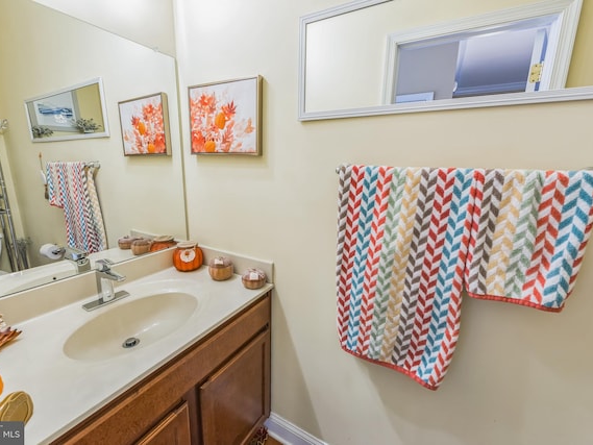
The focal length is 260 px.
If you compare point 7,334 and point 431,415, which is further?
point 431,415

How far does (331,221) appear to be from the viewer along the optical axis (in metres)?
1.06

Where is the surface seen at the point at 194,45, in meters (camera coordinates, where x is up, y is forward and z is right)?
(0.84, 1.23, -0.49)

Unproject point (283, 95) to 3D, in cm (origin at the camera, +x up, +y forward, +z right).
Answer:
(51, 107, -5)

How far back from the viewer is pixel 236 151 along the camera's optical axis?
118 cm

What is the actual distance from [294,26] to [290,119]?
33 centimetres

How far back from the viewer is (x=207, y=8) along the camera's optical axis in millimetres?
1160

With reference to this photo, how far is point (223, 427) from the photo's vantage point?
105cm

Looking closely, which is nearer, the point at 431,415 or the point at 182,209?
the point at 431,415

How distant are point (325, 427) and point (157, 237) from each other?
1.27 meters

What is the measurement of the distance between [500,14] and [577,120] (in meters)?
0.36

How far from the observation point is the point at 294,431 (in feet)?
4.45

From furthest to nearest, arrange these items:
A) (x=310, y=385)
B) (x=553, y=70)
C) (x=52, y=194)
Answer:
(x=310, y=385)
(x=52, y=194)
(x=553, y=70)

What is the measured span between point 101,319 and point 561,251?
4.88ft

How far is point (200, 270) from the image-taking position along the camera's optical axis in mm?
1399

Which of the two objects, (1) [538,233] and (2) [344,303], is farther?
(2) [344,303]

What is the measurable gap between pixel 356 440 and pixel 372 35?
1.64 metres

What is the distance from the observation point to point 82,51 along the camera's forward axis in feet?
3.35

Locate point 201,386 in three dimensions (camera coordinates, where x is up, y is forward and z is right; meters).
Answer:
(-0.58, 0.92, -0.34)

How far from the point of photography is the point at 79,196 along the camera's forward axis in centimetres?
109

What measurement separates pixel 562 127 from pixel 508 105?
0.14 metres

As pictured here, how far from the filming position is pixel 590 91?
2.29 feet

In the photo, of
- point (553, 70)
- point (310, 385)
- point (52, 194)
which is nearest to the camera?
point (553, 70)
